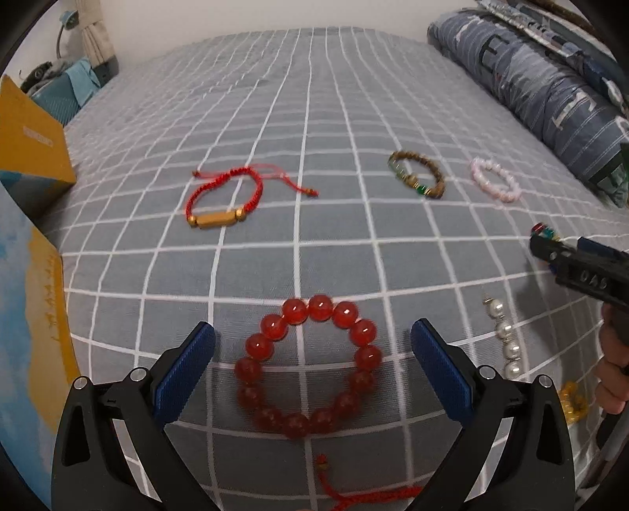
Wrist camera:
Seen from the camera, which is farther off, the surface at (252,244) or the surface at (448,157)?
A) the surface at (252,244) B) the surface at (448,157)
B) the surface at (448,157)
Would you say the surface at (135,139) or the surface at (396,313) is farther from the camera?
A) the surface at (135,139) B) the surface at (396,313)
A) the surface at (135,139)
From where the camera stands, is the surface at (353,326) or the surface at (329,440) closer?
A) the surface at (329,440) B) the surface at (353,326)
A) the surface at (329,440)
